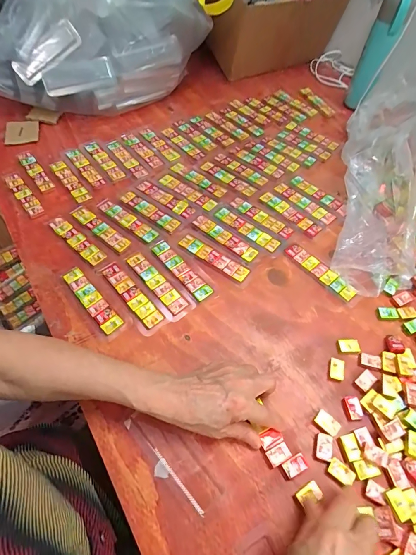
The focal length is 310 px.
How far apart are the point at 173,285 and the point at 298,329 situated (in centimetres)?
18.4

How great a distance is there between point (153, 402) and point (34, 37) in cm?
69.6

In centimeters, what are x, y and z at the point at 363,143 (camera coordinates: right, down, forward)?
(27.8, -24.0, 56.1)

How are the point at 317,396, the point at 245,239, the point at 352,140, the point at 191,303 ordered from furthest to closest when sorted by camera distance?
the point at 352,140 > the point at 245,239 > the point at 191,303 > the point at 317,396

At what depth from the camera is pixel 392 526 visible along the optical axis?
30.0 centimetres

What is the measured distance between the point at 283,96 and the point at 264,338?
24.55 inches

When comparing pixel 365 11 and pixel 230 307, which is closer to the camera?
pixel 230 307

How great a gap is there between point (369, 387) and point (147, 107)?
71.1 centimetres

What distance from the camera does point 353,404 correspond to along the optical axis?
36.8cm

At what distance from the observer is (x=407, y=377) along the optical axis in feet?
1.27

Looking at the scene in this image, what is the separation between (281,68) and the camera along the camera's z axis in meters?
0.80

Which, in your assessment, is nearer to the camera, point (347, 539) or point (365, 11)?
point (347, 539)

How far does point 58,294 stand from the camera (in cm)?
44.5

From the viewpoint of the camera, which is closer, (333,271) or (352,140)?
(333,271)

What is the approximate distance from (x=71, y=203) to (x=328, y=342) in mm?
466

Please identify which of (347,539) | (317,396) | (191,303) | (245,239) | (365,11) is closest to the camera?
(347,539)

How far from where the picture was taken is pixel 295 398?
379mm

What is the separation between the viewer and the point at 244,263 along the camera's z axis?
480mm

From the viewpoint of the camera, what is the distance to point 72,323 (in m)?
0.42

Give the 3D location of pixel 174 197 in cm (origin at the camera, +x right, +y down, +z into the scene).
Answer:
(-5.9, -13.9, 55.0)

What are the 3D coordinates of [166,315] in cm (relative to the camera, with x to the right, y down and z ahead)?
(-5.6, 5.2, 42.4)

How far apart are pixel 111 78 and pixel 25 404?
2.173 ft

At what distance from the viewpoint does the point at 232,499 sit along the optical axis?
0.32 m
